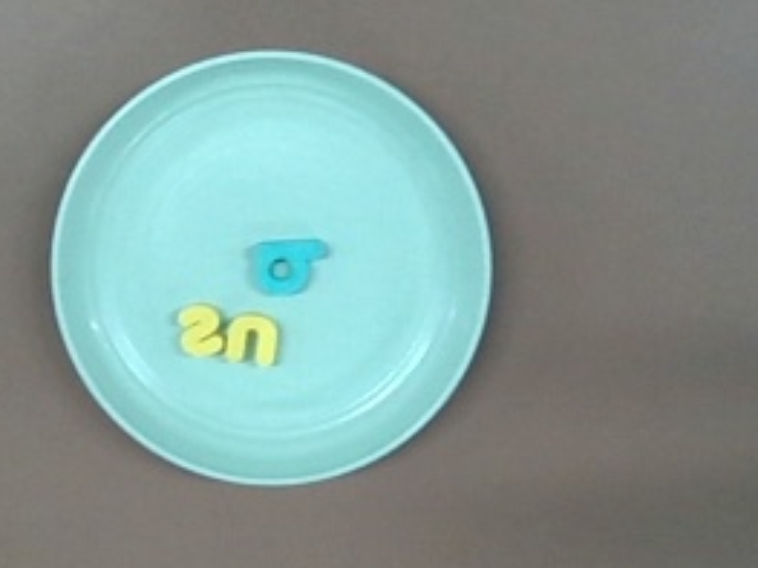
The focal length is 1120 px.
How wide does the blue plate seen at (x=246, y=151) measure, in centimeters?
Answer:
About 19.8 cm, judging by the image.
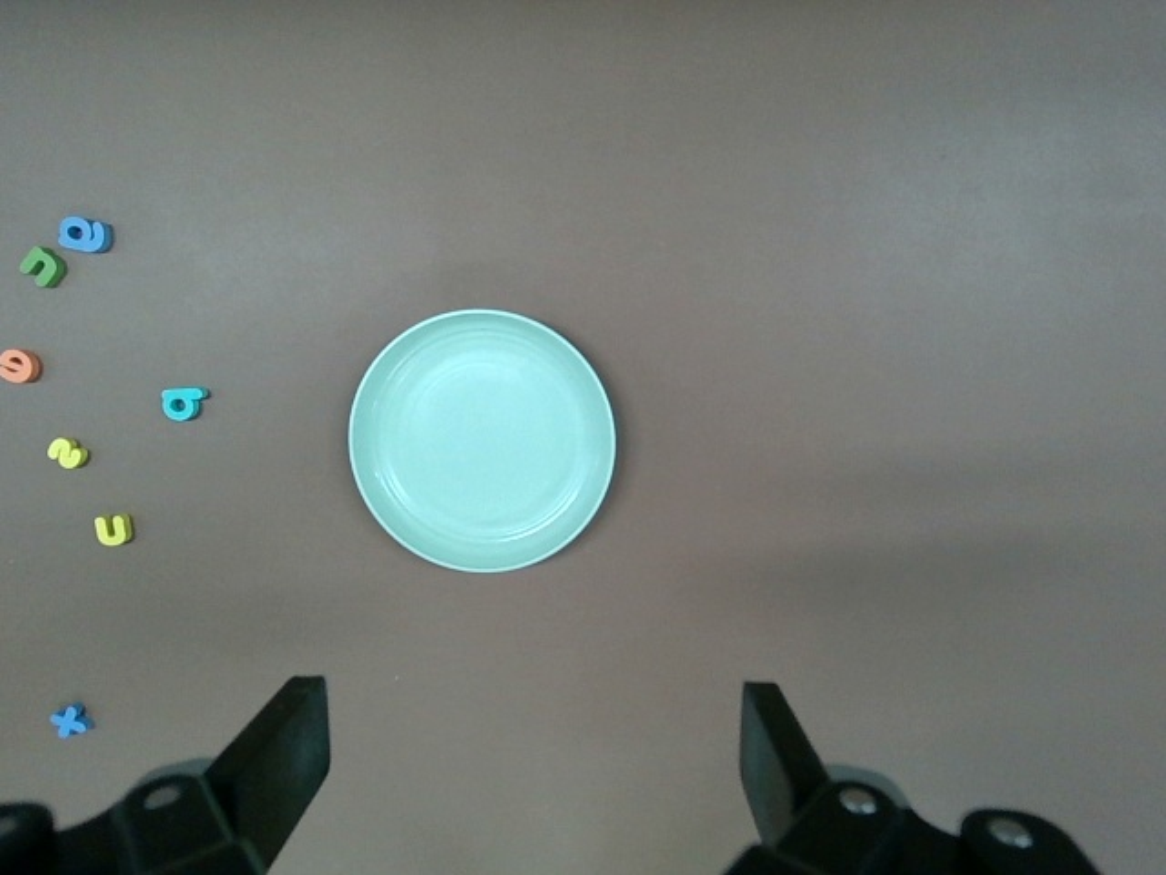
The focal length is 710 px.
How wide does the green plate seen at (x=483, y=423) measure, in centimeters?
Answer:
About 19.8 cm, judging by the image.
